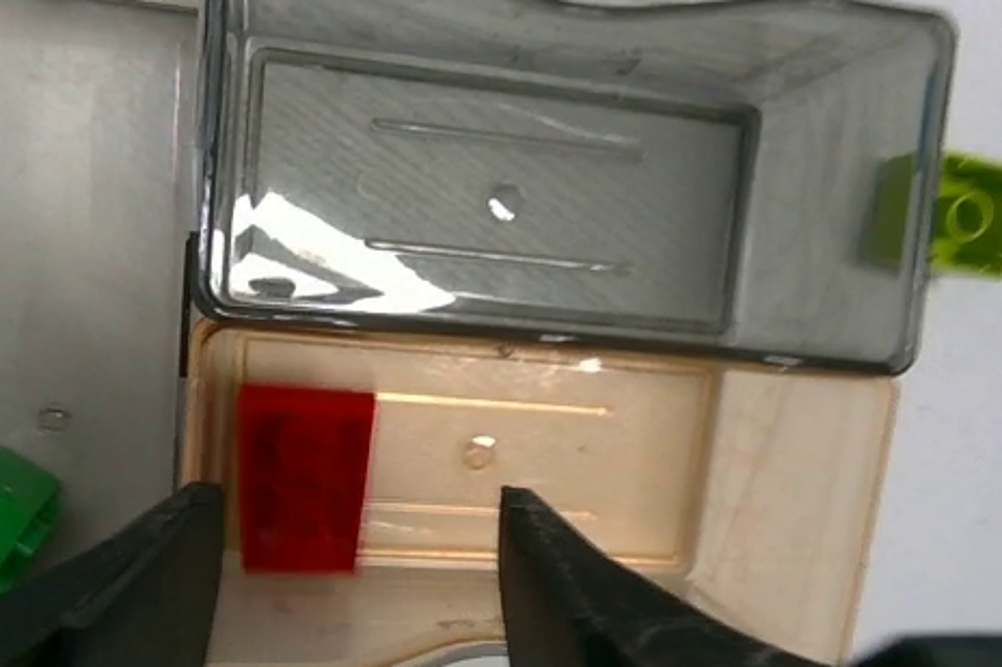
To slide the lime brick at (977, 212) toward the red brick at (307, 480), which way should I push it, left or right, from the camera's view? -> left
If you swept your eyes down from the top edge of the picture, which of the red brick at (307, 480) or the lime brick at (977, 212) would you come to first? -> the lime brick
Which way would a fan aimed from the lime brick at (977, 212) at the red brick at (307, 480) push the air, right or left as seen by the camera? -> left
